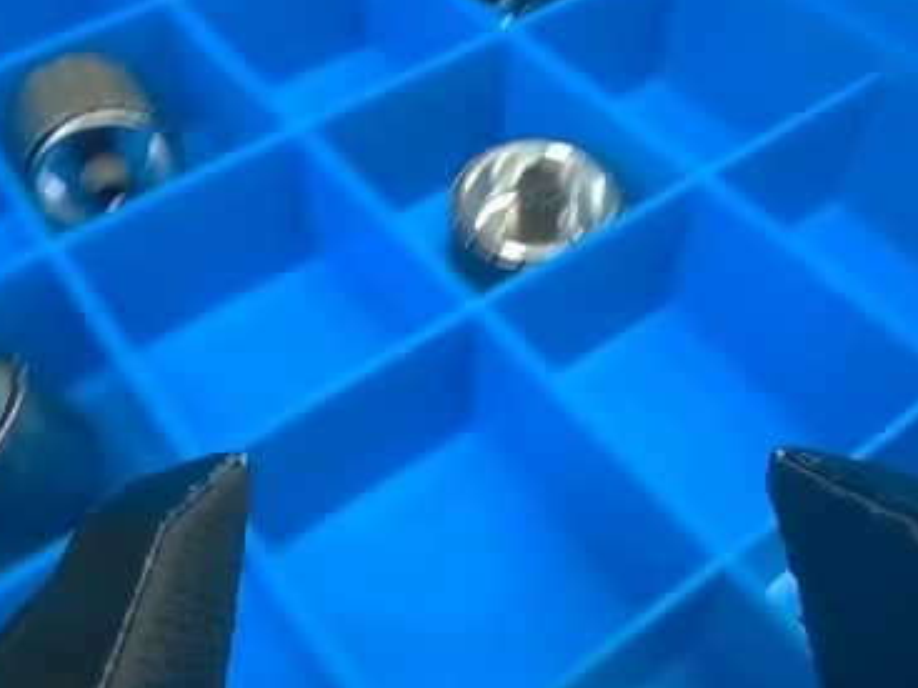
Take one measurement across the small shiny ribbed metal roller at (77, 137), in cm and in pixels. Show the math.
Real size ≈ 2.8 cm
Edge pixels: (25, 164), (149, 102)
Size in pixels = √((149 − 25)² + (164 − 102)²) = 139 px
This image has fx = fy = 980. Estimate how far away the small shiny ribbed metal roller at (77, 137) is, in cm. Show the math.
Depth = focal length × real size / size in pixels = 980 × 2.8 / 139 = 19.7 cm
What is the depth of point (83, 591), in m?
0.072
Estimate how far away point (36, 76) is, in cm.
20.3
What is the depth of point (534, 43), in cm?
20.2
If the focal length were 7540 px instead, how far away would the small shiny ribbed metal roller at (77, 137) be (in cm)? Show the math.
Depth = focal length × real size / size in pixels = 7540 × 2.8 / 139 = 151.9 cm
